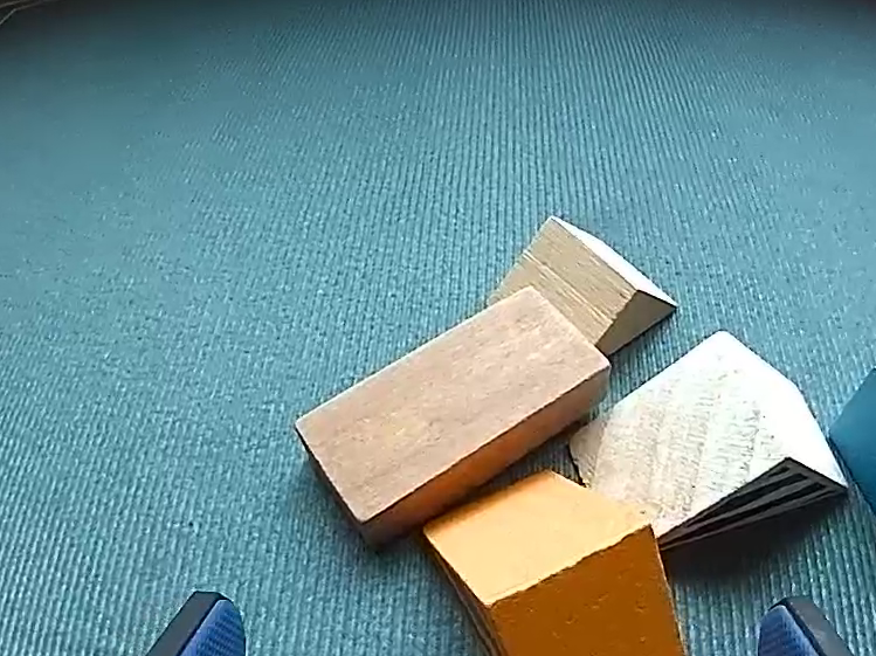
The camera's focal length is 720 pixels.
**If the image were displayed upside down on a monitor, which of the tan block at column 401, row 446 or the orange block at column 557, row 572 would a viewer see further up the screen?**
The orange block.

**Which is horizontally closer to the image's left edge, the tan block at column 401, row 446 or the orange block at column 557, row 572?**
The tan block.

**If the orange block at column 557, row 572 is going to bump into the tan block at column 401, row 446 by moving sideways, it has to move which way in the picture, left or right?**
Left.

